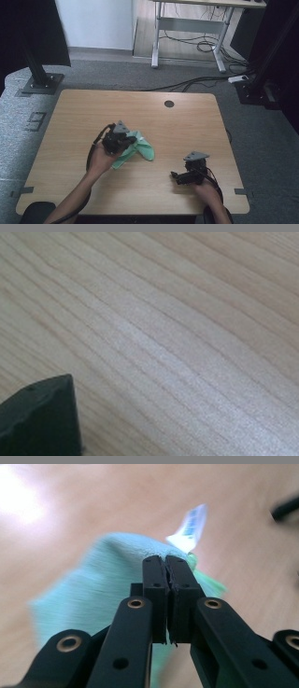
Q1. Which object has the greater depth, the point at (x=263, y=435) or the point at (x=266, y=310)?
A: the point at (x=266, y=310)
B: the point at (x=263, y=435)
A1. A: the point at (x=266, y=310)

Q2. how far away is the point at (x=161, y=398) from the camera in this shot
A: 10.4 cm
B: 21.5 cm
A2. A: 10.4 cm

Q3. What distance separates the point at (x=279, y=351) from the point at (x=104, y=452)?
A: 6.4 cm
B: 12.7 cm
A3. A: 6.4 cm

